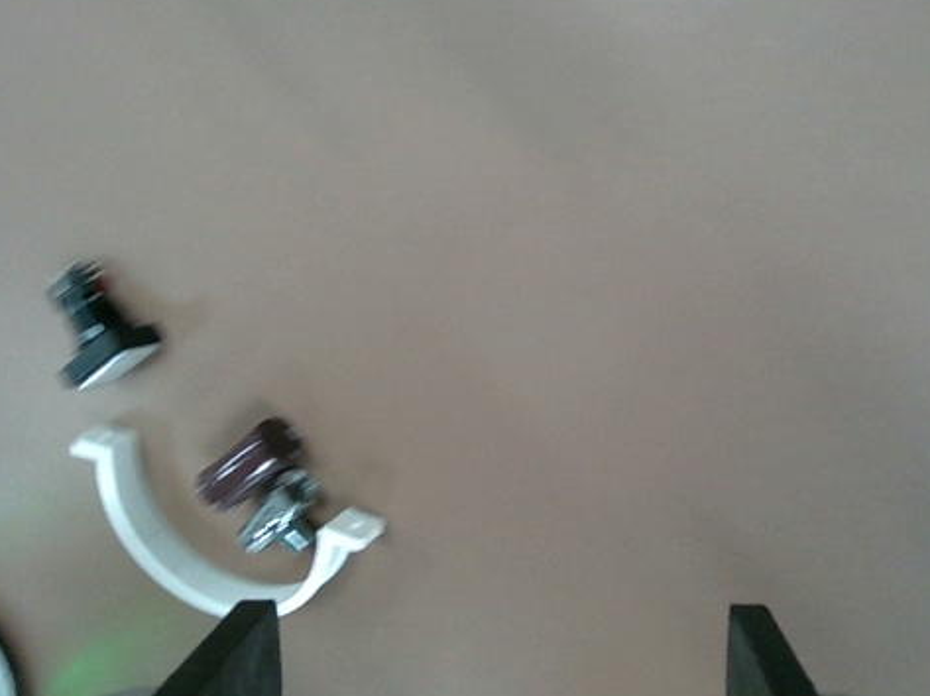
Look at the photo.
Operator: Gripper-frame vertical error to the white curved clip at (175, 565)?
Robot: 9.6 centimetres down
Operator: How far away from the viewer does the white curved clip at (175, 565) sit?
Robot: 47.6 centimetres
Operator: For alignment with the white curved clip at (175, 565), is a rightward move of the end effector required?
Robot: no
